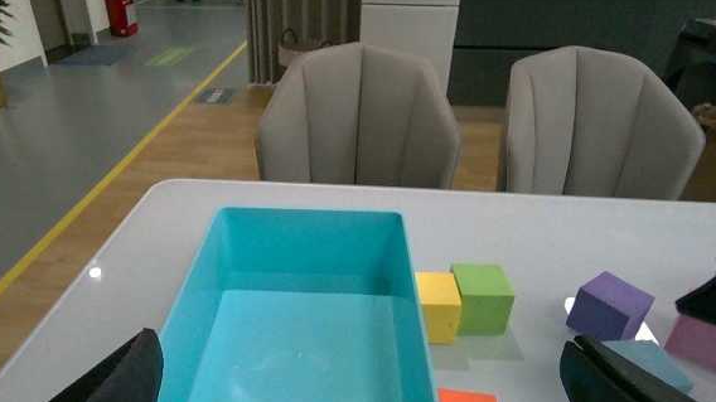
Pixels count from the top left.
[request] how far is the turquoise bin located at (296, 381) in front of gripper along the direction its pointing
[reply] 12.3 inches
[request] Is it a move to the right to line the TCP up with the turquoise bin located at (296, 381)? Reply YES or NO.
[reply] NO
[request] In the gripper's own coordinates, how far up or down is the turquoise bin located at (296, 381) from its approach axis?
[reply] down 12.7 inches
